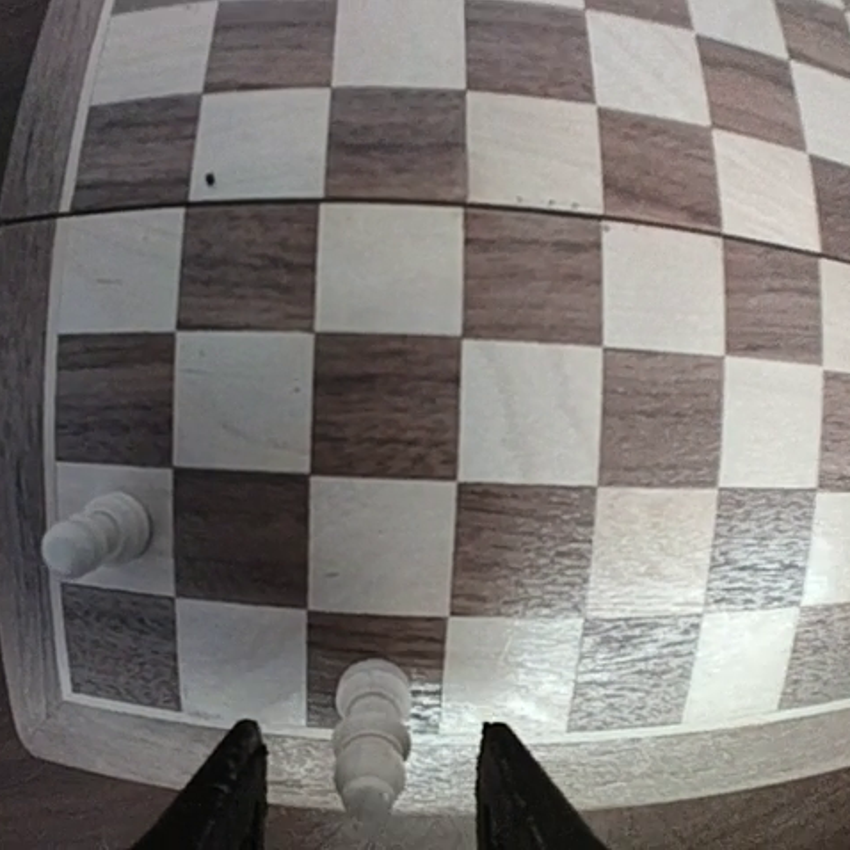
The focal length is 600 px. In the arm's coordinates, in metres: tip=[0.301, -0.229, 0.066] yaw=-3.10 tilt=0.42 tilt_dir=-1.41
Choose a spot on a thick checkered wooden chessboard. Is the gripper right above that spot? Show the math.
Thick checkered wooden chessboard: pixel (561, 445)
Going straight down, the gripper lands at: (373, 750)
Offset right in the image ≈ 0.038 m
Offset up in the image ≈ 0.051 m
Image right, in the arm's axes = (cos(yaw), sin(yaw)) = (cos(-3.10), sin(-3.10)) = (-0.999, -0.042)
Image up, in the arm's axes = (-sin(yaw), cos(yaw)) = (0.042, -0.999)
Move = offset right × image right + offset up × image up = 0.038 × (-0.999, -0.042) + 0.051 × (0.042, -0.999) = (-0.036, -0.053) m
Goal = tip + move = (0.301, -0.229) + (-0.036, -0.053) = (0.265, -0.282) m
Distance to move = √((-0.036)² + (-0.053)²) = 0.064 m
Lined up (within 0.02 m)? 0.064 ≥ 0.02, so no
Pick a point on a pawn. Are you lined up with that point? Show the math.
Pawn: pixel (107, 534)
Going straight down, the gripper lands at: (373, 750)
Offset right in the image ≈ -0.055 m
Offset up in the image ≈ 0.033 m
Image right, in the arm's axes = (cos(yaw), sin(yaw)) = (cos(-3.10), sin(-3.10)) = (-0.999, -0.042)
Image up, in the arm's axes = (-sin(yaw), cos(yaw)) = (0.042, -0.999)
Move = offset right × image right + offset up × image up = -0.055 × (-0.999, -0.042) + 0.033 × (0.042, -0.999) = (0.056, -0.031) m
Goal = tip + move = (0.301, -0.229) + (0.056, -0.031) = (0.357, -0.260) m
Distance to move = √(0.056² + (-0.031)²) = 0.064 m
Lined up (within 0.02 m)? 0.064 ≥ 0.02, so no
